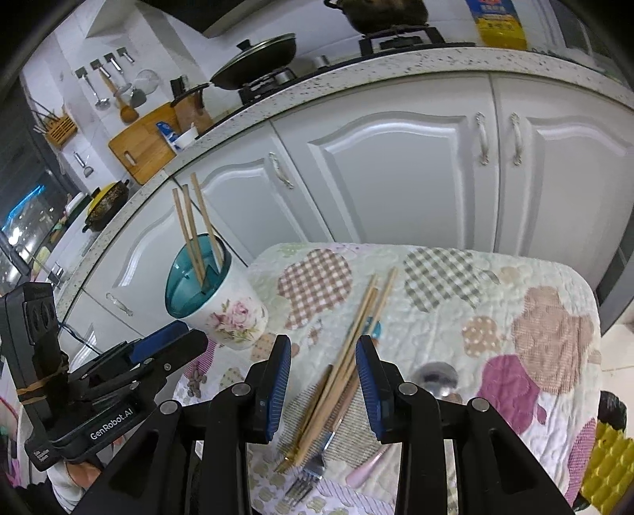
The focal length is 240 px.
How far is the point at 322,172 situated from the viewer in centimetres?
51.5

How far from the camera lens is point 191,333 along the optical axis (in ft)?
0.501

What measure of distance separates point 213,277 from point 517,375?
1.327 feet

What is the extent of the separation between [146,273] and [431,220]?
80.9 centimetres

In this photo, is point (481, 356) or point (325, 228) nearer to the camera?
point (481, 356)

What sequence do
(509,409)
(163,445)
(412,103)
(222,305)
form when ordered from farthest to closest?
(412,103), (222,305), (509,409), (163,445)

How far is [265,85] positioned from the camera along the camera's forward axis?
579mm

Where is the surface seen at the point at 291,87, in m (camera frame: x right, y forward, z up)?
(-0.051, 0.336, 0.348)

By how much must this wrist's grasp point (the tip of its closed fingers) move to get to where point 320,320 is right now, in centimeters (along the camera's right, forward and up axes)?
(0.1, 19.1, -1.6)

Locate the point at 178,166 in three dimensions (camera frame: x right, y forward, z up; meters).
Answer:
(-0.421, 0.583, 0.342)

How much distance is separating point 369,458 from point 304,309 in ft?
0.707

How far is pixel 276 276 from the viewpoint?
41.7 centimetres

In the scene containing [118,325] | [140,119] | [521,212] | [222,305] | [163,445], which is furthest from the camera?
[140,119]

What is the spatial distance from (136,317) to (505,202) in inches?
39.85

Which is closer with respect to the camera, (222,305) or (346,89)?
(222,305)

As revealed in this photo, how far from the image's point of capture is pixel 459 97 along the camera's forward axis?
0.885 feet

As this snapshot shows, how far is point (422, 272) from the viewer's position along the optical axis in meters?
0.298

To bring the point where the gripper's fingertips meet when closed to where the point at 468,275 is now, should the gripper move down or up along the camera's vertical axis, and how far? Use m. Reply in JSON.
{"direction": "up", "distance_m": 0.042}

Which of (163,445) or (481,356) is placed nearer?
(163,445)

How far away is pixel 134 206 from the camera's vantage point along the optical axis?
539mm

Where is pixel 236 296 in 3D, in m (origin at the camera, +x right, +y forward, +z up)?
(-0.103, 0.293, -0.020)

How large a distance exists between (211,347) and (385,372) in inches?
14.06

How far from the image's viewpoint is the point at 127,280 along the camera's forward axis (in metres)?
0.557

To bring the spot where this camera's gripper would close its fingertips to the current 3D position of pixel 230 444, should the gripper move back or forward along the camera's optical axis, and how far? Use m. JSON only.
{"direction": "back", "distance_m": 0.076}

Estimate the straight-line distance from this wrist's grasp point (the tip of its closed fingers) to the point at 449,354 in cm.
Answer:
16.9

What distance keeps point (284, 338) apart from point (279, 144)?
497 mm

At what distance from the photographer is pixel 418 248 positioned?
0.326 meters
